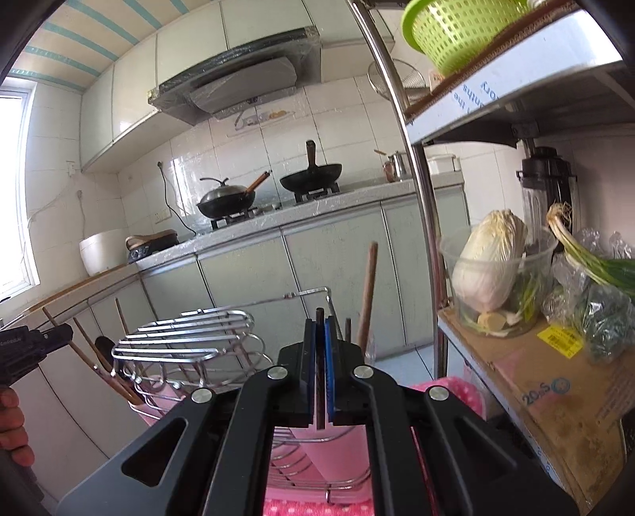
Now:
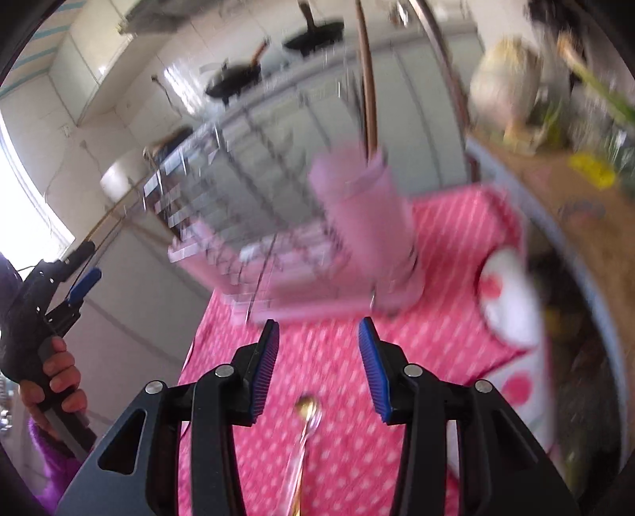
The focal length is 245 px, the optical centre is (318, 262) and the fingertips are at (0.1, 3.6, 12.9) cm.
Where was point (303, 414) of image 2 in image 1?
out of view
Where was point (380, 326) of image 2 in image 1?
[332, 509]
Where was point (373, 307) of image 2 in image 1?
[326, 501]
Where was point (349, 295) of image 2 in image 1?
[304, 487]
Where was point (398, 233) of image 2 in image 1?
[358, 460]
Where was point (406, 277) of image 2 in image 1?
[361, 481]
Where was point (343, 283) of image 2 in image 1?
[299, 480]
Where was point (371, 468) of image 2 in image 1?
out of view
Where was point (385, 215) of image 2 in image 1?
[349, 452]
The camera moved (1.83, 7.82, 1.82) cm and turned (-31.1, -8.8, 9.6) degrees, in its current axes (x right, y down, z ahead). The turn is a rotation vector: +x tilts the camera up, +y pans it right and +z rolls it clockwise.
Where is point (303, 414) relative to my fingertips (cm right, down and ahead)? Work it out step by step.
In image 1: out of view, so can't triangulate
Estimated depth: about 22.3 cm
Right of the camera: about -1.6 cm
Down from the camera: about 16.1 cm
From the fingertips = (right, down, depth) - fingertips = (-1.6, 16.1, 22.3) - (0.1, 3.6, 12.9) = (-1.7, 12.5, 9.4) cm
Would closing now pinch that exact spot? no
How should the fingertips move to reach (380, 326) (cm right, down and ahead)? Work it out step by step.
In image 1: (332, 509)
Lens distortion: too large to triangulate
Estimated depth: about 25.6 cm
Right of the camera: about 6.8 cm
Down from the camera: about 7.0 cm
From the fingertips = (right, down, depth) - fingertips = (6.8, 7.0, 25.6) - (0.1, 3.6, 12.9) = (6.7, 3.4, 12.7) cm
Would closing now pinch that exact spot? no
